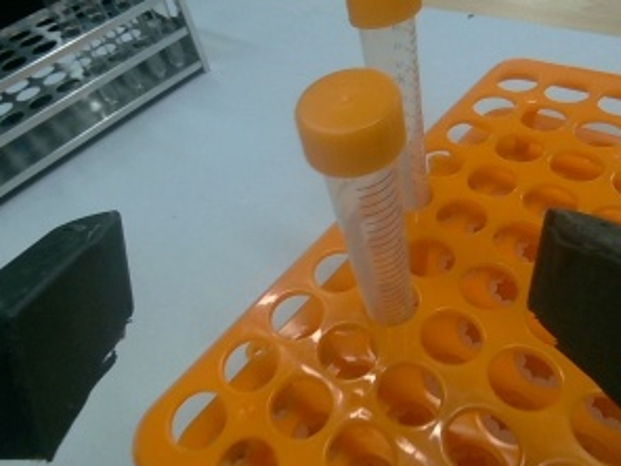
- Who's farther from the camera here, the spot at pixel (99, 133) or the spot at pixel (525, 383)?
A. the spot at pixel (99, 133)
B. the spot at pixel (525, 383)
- A. the spot at pixel (99, 133)
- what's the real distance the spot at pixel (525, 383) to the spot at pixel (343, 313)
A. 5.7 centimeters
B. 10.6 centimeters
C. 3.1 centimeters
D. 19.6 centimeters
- A. 5.7 centimeters
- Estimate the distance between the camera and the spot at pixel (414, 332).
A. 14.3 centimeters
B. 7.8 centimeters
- A. 14.3 centimeters
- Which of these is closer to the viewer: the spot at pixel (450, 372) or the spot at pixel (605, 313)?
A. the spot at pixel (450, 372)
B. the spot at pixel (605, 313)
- B. the spot at pixel (605, 313)
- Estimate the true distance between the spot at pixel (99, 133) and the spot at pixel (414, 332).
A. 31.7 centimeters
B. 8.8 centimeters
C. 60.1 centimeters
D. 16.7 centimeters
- A. 31.7 centimeters
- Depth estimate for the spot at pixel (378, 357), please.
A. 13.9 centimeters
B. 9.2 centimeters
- A. 13.9 centimeters
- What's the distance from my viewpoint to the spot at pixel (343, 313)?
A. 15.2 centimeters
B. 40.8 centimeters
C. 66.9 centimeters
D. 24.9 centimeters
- A. 15.2 centimeters
